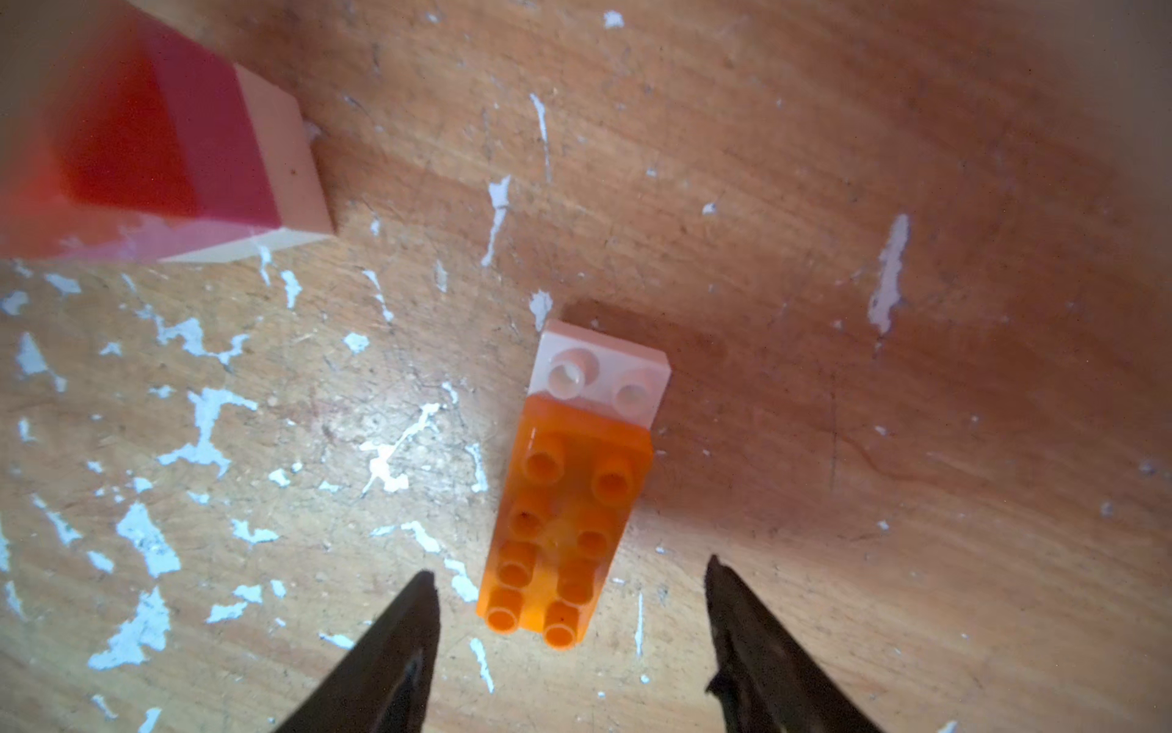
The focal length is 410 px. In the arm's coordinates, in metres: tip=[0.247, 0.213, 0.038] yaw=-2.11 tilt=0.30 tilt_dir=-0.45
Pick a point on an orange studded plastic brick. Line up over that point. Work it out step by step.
Orange studded plastic brick: at (580, 462)
Spot straight below the gripper: (576, 580)
Gap right in the image ≈ 0.001 m
Gap up in the image ≈ 0.028 m
Image right, in the arm's axes = (cos(yaw), sin(yaw)) = (cos(-2.11), sin(-2.11)) = (-0.513, -0.858)
Image up, in the arm's axes = (-sin(yaw), cos(yaw)) = (0.858, -0.513)
Move = gap right × image right + gap up × image up = 0.001 × (-0.513, -0.858) + 0.028 × (0.858, -0.513) = (0.024, -0.015) m
Goal = tip + move = (0.247, 0.213) + (0.024, -0.015) = (0.271, 0.198) m
Distance to move = √(0.024² + (-0.015)²) = 0.028 m
Lined up before the move (within 0.02 m)? 0.028 ≥ 0.02, so no
